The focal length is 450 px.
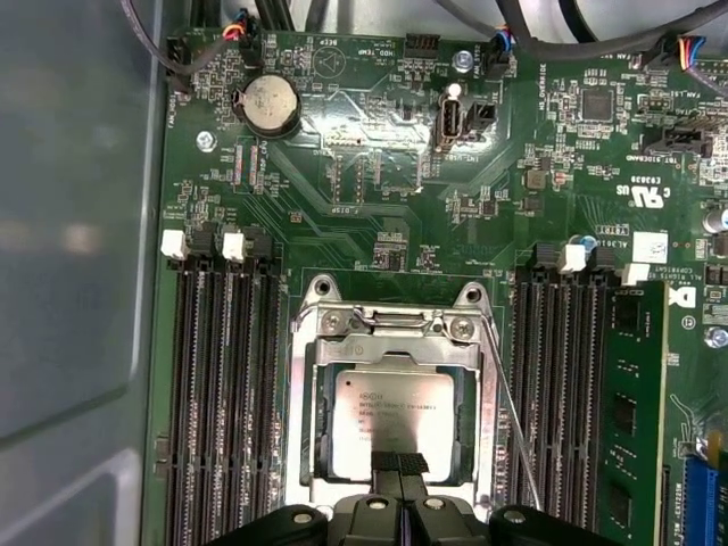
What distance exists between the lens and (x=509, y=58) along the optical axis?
156mm

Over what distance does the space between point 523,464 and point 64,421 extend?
150 millimetres

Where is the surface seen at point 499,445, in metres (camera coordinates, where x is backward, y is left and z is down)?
(-0.165, -0.050, 0.061)

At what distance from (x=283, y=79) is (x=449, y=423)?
0.138 m

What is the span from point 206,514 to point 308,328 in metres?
0.078

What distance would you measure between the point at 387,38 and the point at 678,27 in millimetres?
104

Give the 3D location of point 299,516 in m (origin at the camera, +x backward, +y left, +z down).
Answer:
(-0.096, 0.014, 0.051)

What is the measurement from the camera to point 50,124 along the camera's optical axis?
11.2 centimetres

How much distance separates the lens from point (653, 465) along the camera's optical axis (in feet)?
0.444

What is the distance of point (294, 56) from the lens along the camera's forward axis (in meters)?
0.169

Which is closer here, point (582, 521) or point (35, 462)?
point (35, 462)

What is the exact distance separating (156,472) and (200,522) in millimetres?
25

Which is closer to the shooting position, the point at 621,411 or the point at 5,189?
the point at 5,189

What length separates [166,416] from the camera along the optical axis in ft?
0.540

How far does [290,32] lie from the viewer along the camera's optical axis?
0.556 ft

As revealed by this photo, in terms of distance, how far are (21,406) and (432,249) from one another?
131 millimetres

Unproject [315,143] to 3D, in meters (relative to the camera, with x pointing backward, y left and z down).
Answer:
(-0.168, 0.018, -0.051)

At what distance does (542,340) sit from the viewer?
6.48 inches

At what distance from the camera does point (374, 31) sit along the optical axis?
183 millimetres

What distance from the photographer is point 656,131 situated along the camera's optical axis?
16.9cm

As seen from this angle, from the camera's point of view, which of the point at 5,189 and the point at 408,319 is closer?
the point at 5,189
